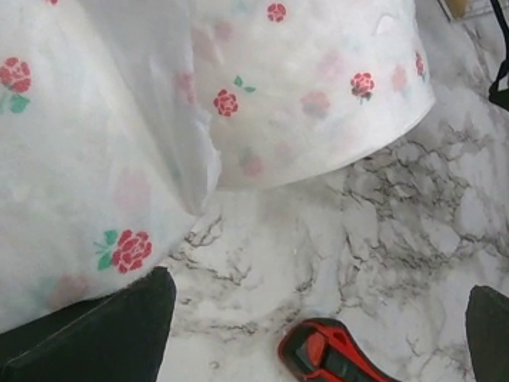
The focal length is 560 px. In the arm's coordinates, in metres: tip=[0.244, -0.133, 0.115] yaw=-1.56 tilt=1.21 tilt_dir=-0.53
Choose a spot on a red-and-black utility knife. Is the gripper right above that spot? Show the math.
Red-and-black utility knife: at (318, 351)
Going straight down, the gripper lands at: (83, 289)
Gap right in the picture ≈ 0.128 m
Gap up in the picture ≈ -0.038 m
Picture right, in the arm's axes = (cos(yaw), sin(yaw)) = (cos(-1.56), sin(-1.56)) = (0.011, -1.000)
Picture up, in the arm's axes = (-sin(yaw), cos(yaw)) = (1.000, 0.011)
Move = gap right × picture right + gap up × picture up = 0.128 × (0.011, -1.000) + (-0.038) × (1.000, 0.011) = (-0.037, -0.128) m
Target = tip + move = (0.244, -0.133) + (-0.037, -0.128) = (0.207, -0.261) m
Distance to move = √((-0.037)² + (-0.128)²) = 0.133 m
Lined up (within 0.02 m)? 0.133 ≥ 0.02, so no
